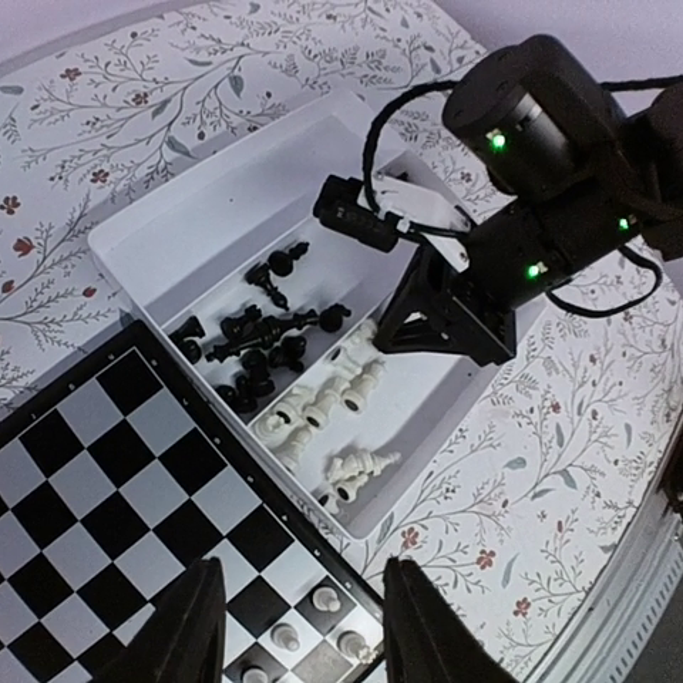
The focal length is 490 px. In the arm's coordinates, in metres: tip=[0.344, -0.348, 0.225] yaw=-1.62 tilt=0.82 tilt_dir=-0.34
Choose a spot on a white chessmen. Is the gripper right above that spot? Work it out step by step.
White chessmen: at (325, 598)
Spot straight below the gripper: (206, 524)
Offset right in the picture: about 0.074 m
Offset up in the picture: about -0.048 m
Picture right, in the arm's axes = (cos(yaw), sin(yaw)) = (cos(-1.62), sin(-1.62)) = (-0.049, -0.999)
Picture up, in the arm's axes = (-sin(yaw), cos(yaw)) = (0.999, -0.049)
Move = offset right * picture right + offset up * picture up = 0.074 * (-0.049, -0.999) + (-0.048) * (0.999, -0.049) = (-0.052, -0.072) m
Goal = tip + move = (0.344, -0.348) + (-0.052, -0.072) = (0.292, -0.420) m
Length of the move = sqrt((-0.052)^2 + (-0.072)^2) = 0.089 m
Lined up (within 0.02 m)? 0.089 >= 0.02, so no
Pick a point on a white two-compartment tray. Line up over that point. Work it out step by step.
White two-compartment tray: at (179, 249)
Spot straight below the gripper: (206, 524)
Offset right in the picture: about -0.029 m
Offset up in the picture: about 0.187 m
Picture right, in the arm's axes = (cos(yaw), sin(yaw)) = (cos(-1.62), sin(-1.62)) = (-0.049, -0.999)
Picture up, in the arm's axes = (-sin(yaw), cos(yaw)) = (0.999, -0.049)
Move = offset right * picture right + offset up * picture up = -0.029 * (-0.049, -0.999) + 0.187 * (0.999, -0.049) = (0.188, 0.020) m
Goal = tip + move = (0.344, -0.348) + (0.188, 0.020) = (0.532, -0.328) m
Length of the move = sqrt(0.188^2 + 0.020^2) = 0.189 m
Lined up to begin with (within 0.02 m)? 0.189 >= 0.02, so no
